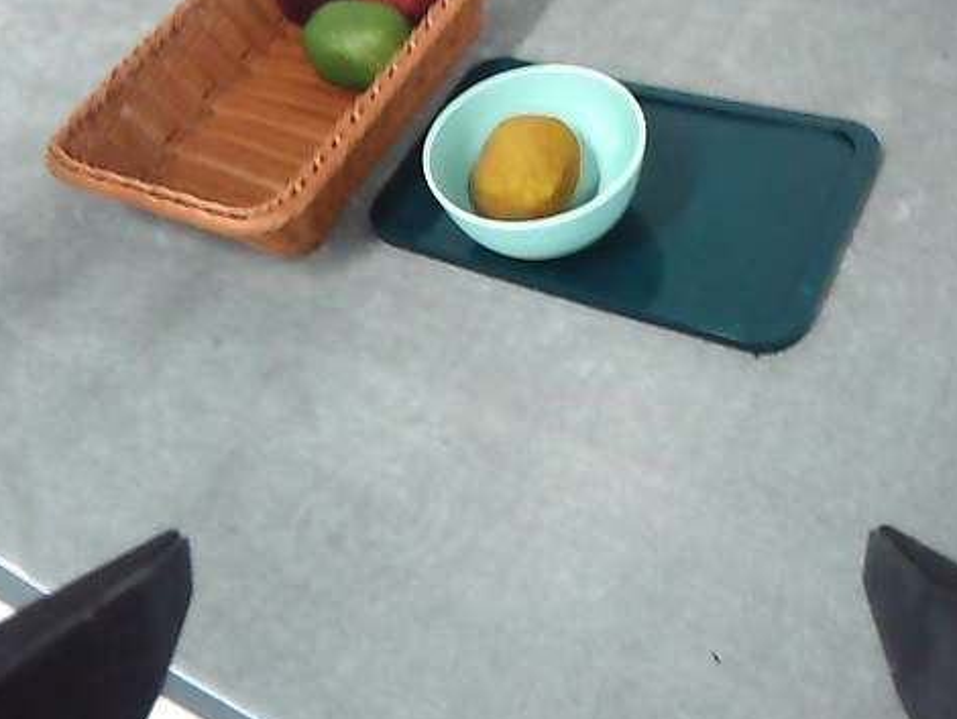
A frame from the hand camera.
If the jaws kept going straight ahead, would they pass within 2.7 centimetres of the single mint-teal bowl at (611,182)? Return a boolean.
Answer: false
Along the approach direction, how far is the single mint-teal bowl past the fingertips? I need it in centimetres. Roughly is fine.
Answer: 40 centimetres.
